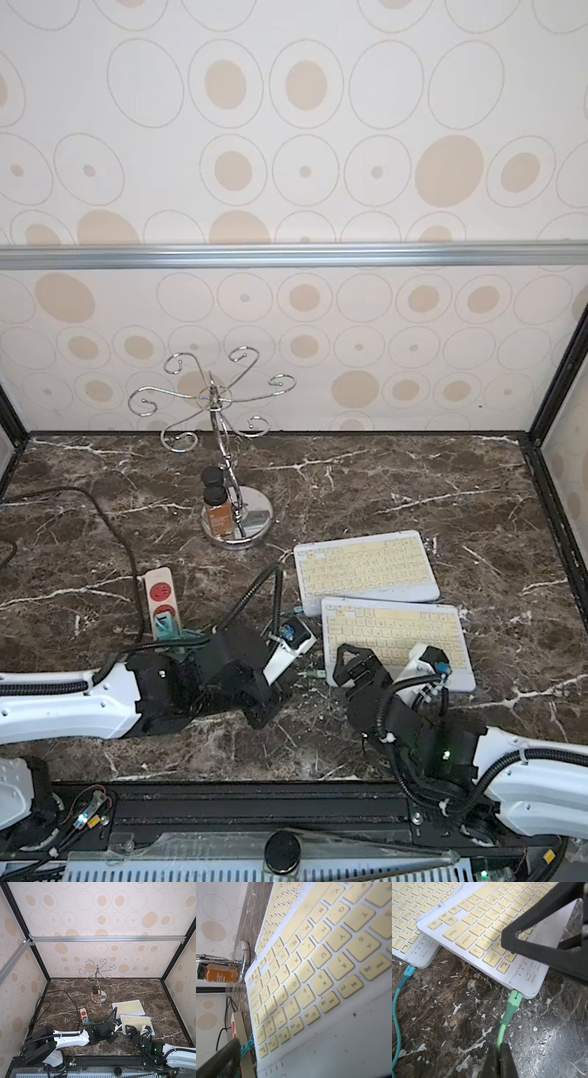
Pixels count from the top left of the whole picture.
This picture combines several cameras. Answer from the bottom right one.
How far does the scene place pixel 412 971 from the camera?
0.613 ft

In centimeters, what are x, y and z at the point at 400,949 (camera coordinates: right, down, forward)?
(-12.9, -4.1, 19.6)

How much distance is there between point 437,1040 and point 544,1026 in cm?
13.6

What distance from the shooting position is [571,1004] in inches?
6.95

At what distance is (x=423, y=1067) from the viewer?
15.6 centimetres

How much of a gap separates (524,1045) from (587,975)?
0.419 ft

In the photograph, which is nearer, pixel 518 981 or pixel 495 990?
pixel 518 981

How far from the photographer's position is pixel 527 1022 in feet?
0.557

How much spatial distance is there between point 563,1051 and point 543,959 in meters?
0.136

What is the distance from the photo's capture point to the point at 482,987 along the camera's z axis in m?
0.184

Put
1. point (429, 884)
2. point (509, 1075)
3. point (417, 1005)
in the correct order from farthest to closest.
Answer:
1. point (429, 884)
2. point (417, 1005)
3. point (509, 1075)

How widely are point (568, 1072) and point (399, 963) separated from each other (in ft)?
0.851

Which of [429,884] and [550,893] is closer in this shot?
[550,893]

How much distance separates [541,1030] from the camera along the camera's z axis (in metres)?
0.167

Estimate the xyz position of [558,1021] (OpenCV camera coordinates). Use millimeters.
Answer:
(92, 52, 170)

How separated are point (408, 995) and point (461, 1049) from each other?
9.6 cm

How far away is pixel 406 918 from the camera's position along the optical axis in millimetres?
213

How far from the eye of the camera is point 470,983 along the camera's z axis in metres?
0.185

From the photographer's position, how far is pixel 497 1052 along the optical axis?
87 millimetres

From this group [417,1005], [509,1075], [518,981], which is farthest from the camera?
[417,1005]

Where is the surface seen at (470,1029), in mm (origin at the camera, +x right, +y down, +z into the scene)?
(-24, 58, 168)

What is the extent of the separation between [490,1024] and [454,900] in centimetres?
15.6

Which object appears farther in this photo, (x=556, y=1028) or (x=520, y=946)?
(x=556, y=1028)
